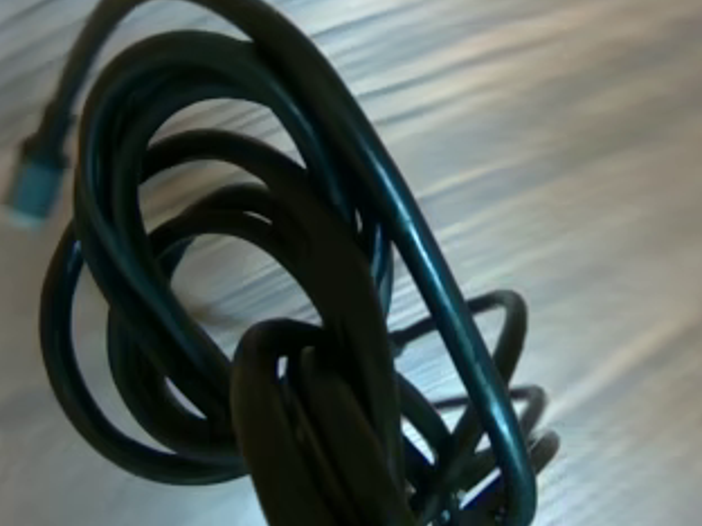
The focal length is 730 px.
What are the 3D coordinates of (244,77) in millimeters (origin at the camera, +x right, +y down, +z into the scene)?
(-14, -24, 97)

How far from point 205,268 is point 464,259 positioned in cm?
8.8

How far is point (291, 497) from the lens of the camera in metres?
0.071

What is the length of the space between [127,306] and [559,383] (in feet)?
0.674

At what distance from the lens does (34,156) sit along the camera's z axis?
21.8cm

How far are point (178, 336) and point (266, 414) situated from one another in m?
0.044

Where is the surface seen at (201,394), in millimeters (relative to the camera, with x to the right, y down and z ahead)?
(-23, 21, 118)

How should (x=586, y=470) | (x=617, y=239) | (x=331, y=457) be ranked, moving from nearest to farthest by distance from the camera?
(x=331, y=457), (x=617, y=239), (x=586, y=470)

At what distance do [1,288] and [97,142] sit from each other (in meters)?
0.142

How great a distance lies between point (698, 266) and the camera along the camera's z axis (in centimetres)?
27.7

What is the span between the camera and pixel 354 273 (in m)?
0.092

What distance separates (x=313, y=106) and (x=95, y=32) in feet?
0.447

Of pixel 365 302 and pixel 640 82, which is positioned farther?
pixel 640 82

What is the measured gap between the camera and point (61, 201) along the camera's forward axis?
228 millimetres

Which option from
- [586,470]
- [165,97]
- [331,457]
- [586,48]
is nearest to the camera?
[331,457]

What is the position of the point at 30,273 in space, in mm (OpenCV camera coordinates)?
(-96, 3, 232)

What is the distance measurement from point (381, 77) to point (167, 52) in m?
0.142

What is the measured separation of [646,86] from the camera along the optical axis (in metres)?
0.252

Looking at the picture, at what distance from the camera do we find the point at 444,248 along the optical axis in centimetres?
25.5

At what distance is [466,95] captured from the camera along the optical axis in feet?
0.791

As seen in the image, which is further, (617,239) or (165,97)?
(617,239)

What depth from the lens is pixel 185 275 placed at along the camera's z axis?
0.240m
